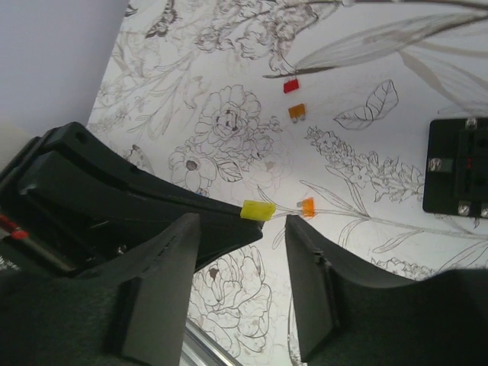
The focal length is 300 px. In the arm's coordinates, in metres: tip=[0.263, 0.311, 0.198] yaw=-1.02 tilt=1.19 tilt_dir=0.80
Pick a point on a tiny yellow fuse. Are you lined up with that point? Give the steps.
Tiny yellow fuse: at (258, 211)
Going straight down, the gripper lands at: (342, 240)
Gap right in the image ≈ -0.003 m
Gap up in the image ≈ 0.008 m
Image right, in the arm's axes = (cos(yaw), sin(yaw)) = (cos(-1.02), sin(-1.02)) = (0.523, -0.852)
Image up, in the arm's axes = (-sin(yaw), cos(yaw)) = (0.852, 0.523)
Move = gap right × image right + gap up × image up = -0.003 × (0.523, -0.852) + 0.008 × (0.852, 0.523) = (0.005, 0.007) m
New position = tip + move = (0.263, 0.311) + (0.005, 0.007) = (0.268, 0.318) m
Distance to move = √(0.005² + 0.007²) = 0.009 m
Lined up (within 0.02 m)? 0.009 < 0.02, so yes
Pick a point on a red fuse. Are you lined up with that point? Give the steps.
Red fuse: at (290, 85)
Going straight down, the gripper lands at: (342, 240)
Gap right in the image ≈ -0.044 m
Gap up in the image ≈ 0.185 m
Image right, in the arm's axes = (cos(yaw), sin(yaw)) = (cos(-1.02), sin(-1.02)) = (0.523, -0.852)
Image up, in the arm's axes = (-sin(yaw), cos(yaw)) = (0.852, 0.523)
Move = gap right × image right + gap up × image up = -0.044 × (0.523, -0.852) + 0.185 × (0.852, 0.523) = (0.135, 0.134) m
New position = tip + move = (0.263, 0.311) + (0.135, 0.134) = (0.398, 0.445) m
Distance to move = √(0.135² + 0.134²) = 0.190 m
Lined up (within 0.02 m)? 0.190 ≥ 0.02, so no
